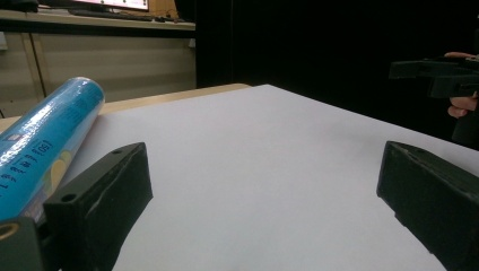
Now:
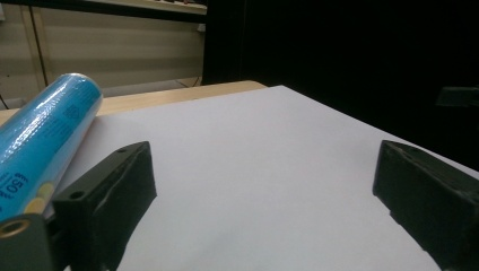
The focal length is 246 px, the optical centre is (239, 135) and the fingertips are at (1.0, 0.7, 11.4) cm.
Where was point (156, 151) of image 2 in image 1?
[152, 150]
